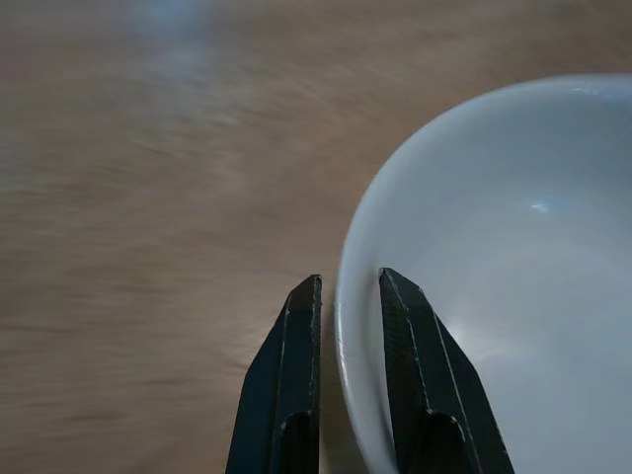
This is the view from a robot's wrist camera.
Q: Tell me how far into the scene the surface at 337,140 sits, measured from the camera. Answer in cm. Format: JSON
A: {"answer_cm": 18.9}
Q: Estimate how far from the lens the surface at 260,180 is. Answer in cm. Format: JSON
A: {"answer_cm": 17.3}
Q: What's the difference between how far the surface at 235,283 is and how far the surface at 406,363 is from the camera in cm? Format: JSON
A: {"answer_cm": 6.6}
Q: Guess how far the surface at 340,168 is from the lens. Answer in cm. Format: JSON
A: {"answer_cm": 18.0}
Q: Along the viewing direction, how far away is the surface at 303,333 in cm? Format: JSON
A: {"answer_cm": 8.0}
Q: Depth reading at the surface at 277,153 in cm? Format: JSON
A: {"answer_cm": 18.2}
Q: Please compute the straight-line distance between the surface at 303,333 and the surface at 277,153. Answer in cm. Format: JSON
A: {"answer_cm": 11.7}
